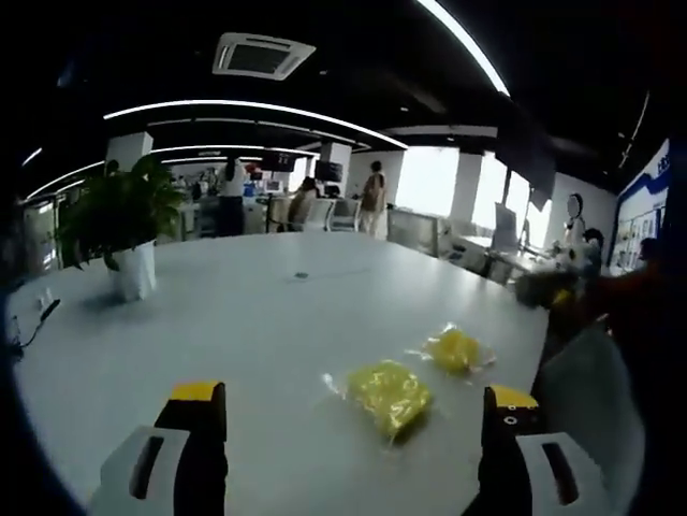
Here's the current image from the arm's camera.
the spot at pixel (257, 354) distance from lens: 30 cm
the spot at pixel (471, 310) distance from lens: 56 cm
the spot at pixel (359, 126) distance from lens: 382 cm
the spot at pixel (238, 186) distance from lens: 225 cm
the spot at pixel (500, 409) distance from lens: 7 cm
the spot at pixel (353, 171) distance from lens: 604 cm
